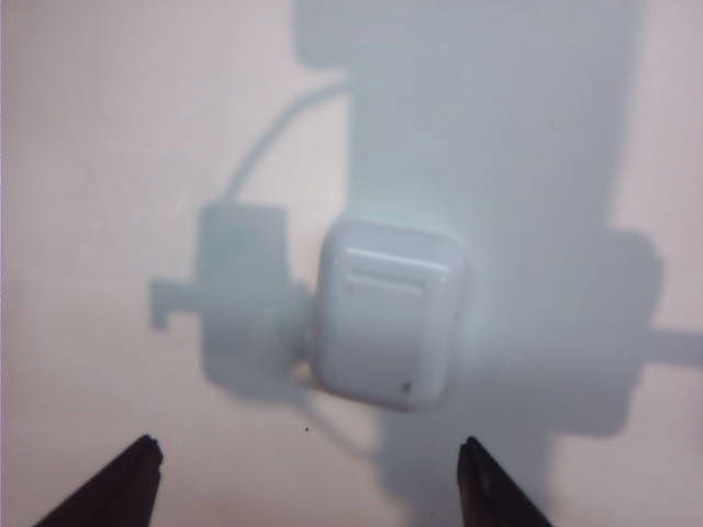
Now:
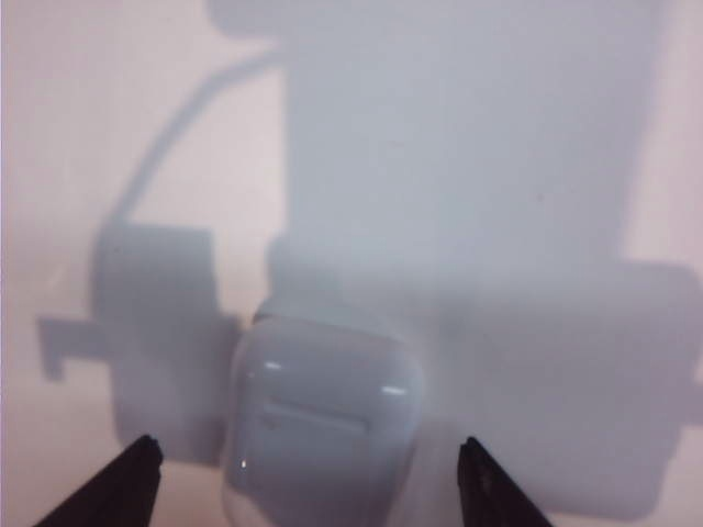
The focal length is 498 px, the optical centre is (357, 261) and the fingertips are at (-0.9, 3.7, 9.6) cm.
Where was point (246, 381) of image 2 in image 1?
[332, 261]
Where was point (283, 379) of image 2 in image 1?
[360, 256]
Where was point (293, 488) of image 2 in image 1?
[368, 341]
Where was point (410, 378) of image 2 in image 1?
[454, 262]
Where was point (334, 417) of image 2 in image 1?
[398, 283]
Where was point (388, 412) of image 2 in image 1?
[438, 280]
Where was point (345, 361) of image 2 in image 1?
[406, 245]
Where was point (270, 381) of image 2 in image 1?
[351, 258]
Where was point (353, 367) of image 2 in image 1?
[412, 249]
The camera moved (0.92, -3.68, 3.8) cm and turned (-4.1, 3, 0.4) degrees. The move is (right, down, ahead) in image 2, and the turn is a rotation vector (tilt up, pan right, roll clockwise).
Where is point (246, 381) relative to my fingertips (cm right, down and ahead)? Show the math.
Same point in image 1: (332, 261)
Lens distortion: small
Without the rotation = (332, 261) rotated by (4.1, -3, -0.4) degrees = (306, 225)
Disparity in y = 225 - 381 = -156 px
Pixels from centre = 225 - 261 = -36 px
Depth = (focal length * move down - pixels from centre * move ahead) / disparity = (498 * (-3.68) - (-36) * 3.8) / (-156) = (-1832.64 - (-136.8)) / (-156) = -1695.84 / (-156) = 10.9 cm
Right of the camera = (x - centre x) * depth / focal length = (246 - 357) * 10.9 / 498 = -2.4 cm
Down from the camera = (y - centre y) * depth / focal length = (381 - 261) * 10.9 / 498 = 2.6 cm
Offset = (right, down, depth) - fingertips = (-2.4, 2.6, 10.9) - (-0.9, 3.7, 9.6) = (-1.5, -1.1, 1.3) cm
Between the fingers? no
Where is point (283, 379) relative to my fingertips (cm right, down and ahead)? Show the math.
Same point in image 1: (360, 256)
Lens distortion: small
Without the rotation = (360, 256) rotated by (4.1, -3, -0.4) degrees = (334, 220)
Disparity in y = 220 - 379 = -159 px
Pixels from centre = 220 - 261 = -41 px
Depth = (focal length * move down - pixels from centre * move ahead) / disparity = (498 * (-3.68) - (-41) * 3.8) / (-159) = (-1832.64 - (-155.8)) / (-159) = -1676.84 / (-159) = 10.5 cm
Right of the camera = (x - centre x) * depth / focal length = (283 - 357) * 10.5 / 498 = -1.6 cm
Down from the camera = (y - centre y) * depth / focal length = (379 - 261) * 10.5 / 498 = 2.5 cm
Offset = (right, down, depth) - fingertips = (-1.6, 2.5, 10.5) - (-0.9, 3.7, 9.6) = (-0.7, -1.2, 0.9) cm
Between the fingers? maybe
